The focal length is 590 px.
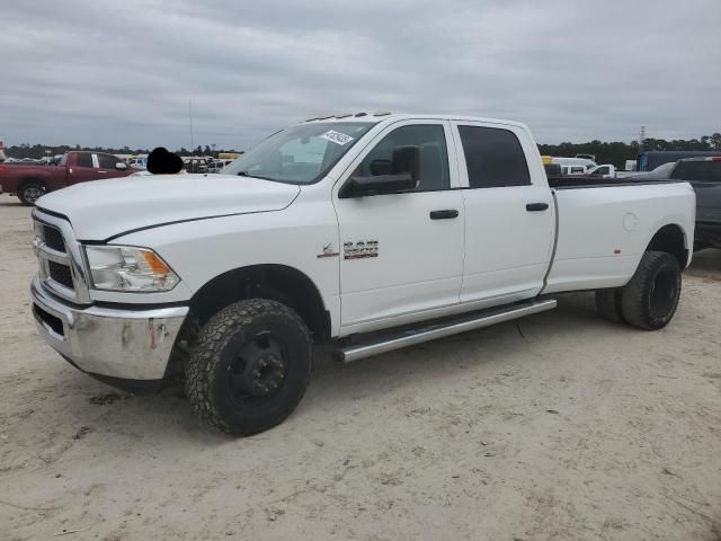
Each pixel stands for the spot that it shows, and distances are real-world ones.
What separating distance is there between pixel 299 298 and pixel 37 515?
1755 millimetres

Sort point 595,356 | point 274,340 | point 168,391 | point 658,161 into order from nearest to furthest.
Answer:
point 274,340 < point 168,391 < point 595,356 < point 658,161

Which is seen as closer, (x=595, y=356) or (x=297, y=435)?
(x=297, y=435)

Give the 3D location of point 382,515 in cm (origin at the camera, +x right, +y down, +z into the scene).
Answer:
(10, 112, 270)

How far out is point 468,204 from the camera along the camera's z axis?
13.8ft

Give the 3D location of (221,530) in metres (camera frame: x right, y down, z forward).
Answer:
(-0.61, 1.13, 2.58)

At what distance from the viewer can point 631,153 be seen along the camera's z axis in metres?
44.5

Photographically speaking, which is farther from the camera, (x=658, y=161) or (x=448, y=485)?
(x=658, y=161)

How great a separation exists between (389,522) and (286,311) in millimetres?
1289

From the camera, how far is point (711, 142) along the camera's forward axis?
44.1 meters

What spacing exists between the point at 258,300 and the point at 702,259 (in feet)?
31.3

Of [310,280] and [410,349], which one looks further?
[410,349]

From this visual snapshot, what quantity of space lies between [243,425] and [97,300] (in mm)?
1035

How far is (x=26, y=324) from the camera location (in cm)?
545

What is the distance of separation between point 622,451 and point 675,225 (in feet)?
10.7

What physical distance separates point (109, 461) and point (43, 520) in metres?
0.52

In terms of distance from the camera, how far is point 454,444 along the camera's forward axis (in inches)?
132

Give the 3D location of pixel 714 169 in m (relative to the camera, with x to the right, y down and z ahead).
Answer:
(5.37, -1.53, 8.98)

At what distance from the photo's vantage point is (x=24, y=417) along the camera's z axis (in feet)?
11.8

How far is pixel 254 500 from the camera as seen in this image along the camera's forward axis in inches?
110

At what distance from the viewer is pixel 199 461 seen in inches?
124

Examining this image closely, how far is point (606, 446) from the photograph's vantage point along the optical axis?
132 inches

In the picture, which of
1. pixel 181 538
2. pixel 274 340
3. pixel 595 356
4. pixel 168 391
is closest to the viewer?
pixel 181 538
